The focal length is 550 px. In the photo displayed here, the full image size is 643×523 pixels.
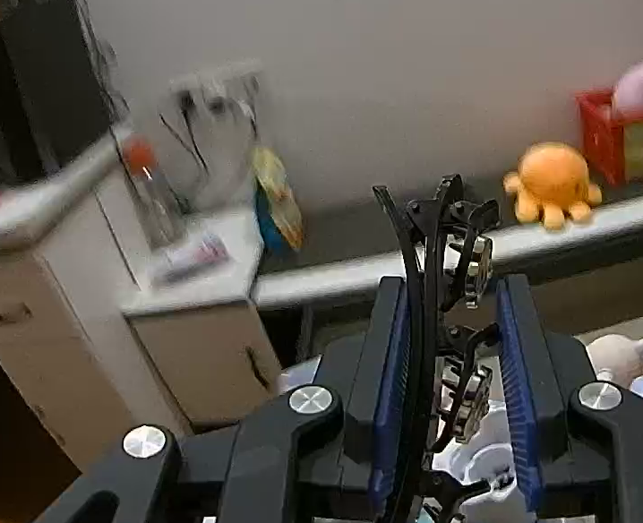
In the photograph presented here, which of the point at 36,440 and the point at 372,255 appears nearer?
the point at 372,255

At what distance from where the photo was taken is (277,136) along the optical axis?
4.351ft

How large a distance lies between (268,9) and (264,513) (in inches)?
49.64

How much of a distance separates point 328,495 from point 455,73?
1262mm

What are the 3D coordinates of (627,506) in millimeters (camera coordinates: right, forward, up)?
(35, 57, -33)

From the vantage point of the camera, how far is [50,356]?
1041mm

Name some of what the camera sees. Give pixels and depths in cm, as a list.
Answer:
- black hair clip [439, 349]: 11.2 cm

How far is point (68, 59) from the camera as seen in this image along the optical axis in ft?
3.629

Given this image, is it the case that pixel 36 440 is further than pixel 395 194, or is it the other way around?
pixel 36 440

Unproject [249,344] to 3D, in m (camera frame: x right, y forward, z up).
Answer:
(-0.154, 1.150, -0.175)

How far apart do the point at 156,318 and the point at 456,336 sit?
1103 millimetres

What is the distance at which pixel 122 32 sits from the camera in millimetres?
1225

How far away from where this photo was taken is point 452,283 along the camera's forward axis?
0.118 metres

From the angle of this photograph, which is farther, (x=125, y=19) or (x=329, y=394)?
(x=125, y=19)

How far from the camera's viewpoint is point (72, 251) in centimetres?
101.7

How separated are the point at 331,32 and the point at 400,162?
36.0cm

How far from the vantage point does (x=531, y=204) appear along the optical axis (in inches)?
41.68

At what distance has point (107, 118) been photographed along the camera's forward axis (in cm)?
125.3
